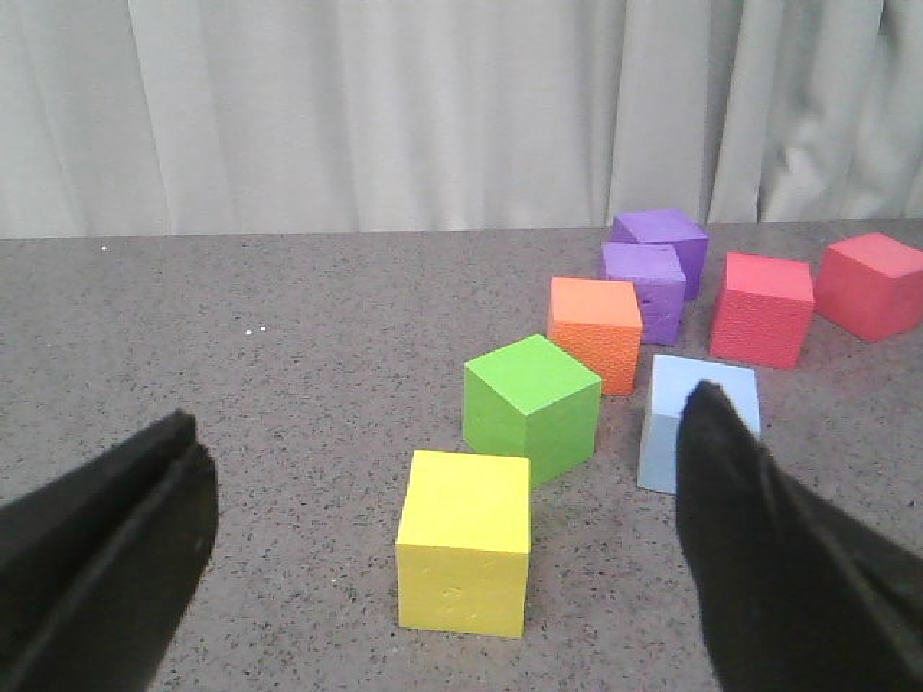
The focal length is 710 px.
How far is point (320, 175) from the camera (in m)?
0.700
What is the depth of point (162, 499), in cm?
8.3
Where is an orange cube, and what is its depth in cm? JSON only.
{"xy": [594, 316], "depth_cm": 48.3}
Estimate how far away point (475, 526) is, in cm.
32.5
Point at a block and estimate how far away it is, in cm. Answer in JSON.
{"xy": [463, 544], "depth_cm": 31.7}
